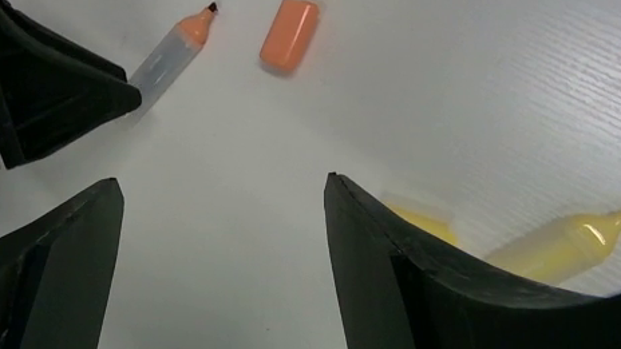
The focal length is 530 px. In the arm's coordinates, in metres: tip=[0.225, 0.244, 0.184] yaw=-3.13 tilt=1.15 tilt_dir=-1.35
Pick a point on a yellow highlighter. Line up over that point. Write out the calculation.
Yellow highlighter: pixel (560, 242)
Spot straight below the gripper: (356, 214)
Error right in the picture ≈ 0.095 m
Error up in the picture ≈ -0.017 m
Picture right, in the arm's axes = (cos(yaw), sin(yaw)) = (cos(-3.13), sin(-3.13)) = (-1.000, -0.012)
Picture up, in the arm's axes = (-sin(yaw), cos(yaw)) = (0.012, -1.000)
Move = error right × picture right + error up × picture up = 0.095 × (-1.000, -0.012) + (-0.017) × (0.012, -1.000) = (-0.095, 0.016) m
Target = tip + move = (0.225, 0.244) + (-0.095, 0.016) = (0.130, 0.260) m
Length of the move = √((-0.095)² + 0.016²) = 0.096 m
Already lined up (within 0.02 m)? 0.096 ≥ 0.02, so no
